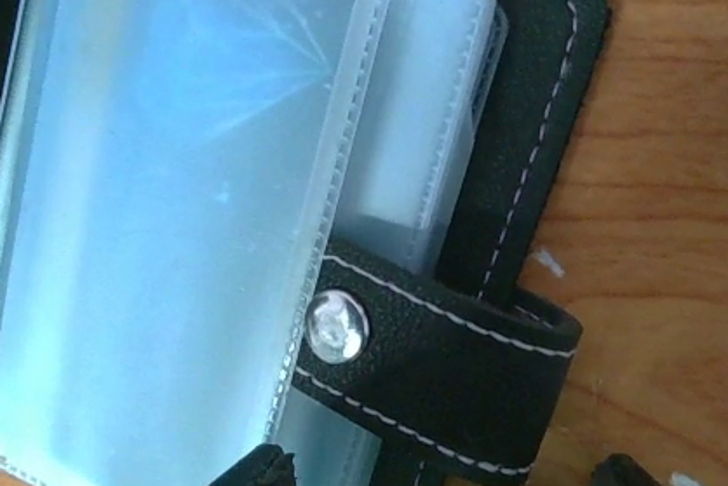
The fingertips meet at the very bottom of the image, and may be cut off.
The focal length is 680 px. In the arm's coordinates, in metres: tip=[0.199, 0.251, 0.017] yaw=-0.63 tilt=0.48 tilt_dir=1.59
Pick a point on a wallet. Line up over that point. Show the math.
Wallet: pixel (223, 141)
Spot straight below the gripper: (456, 468)
Error right in the image ≈ -0.028 m
Error up in the image ≈ 0.047 m
Image right, in the arm's axes = (cos(yaw), sin(yaw)) = (cos(-0.63), sin(-0.63)) = (0.808, -0.589)
Image up, in the arm's axes = (-sin(yaw), cos(yaw)) = (0.589, 0.808)
Move = error right × image right + error up × image up = -0.028 × (0.808, -0.589) + 0.047 × (0.589, 0.808) = (0.005, 0.054) m
Goal = tip + move = (0.199, 0.251) + (0.005, 0.054) = (0.204, 0.305) m
Distance to move = √(0.005² + 0.054²) = 0.054 m
Already lined up (within 0.02 m)? 0.054 ≥ 0.02, so no
